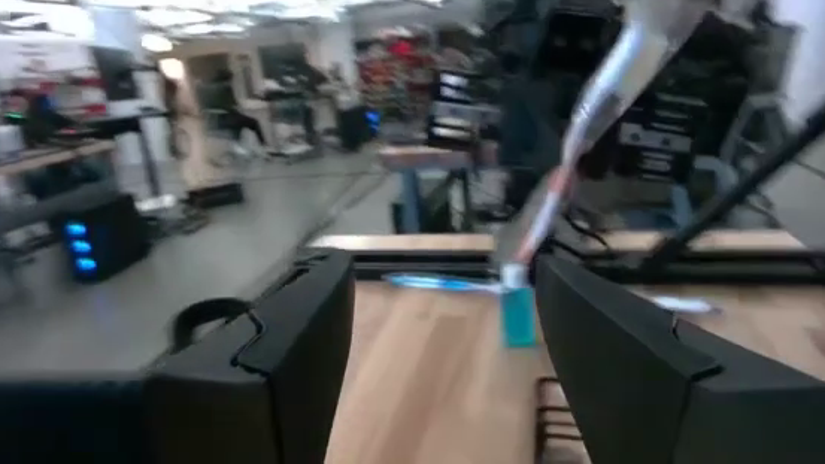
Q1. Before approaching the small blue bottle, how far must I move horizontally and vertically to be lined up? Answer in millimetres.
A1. right by 107, down by 238

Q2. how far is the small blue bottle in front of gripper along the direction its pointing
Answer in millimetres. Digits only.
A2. 348

